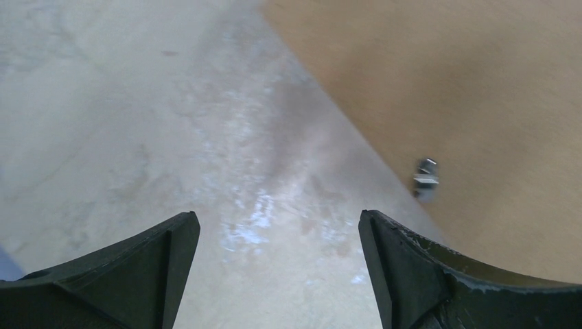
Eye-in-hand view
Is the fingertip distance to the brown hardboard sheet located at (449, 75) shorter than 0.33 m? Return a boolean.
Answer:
True
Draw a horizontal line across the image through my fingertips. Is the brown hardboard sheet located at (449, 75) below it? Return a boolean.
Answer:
False
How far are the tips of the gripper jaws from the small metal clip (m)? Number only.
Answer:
0.137
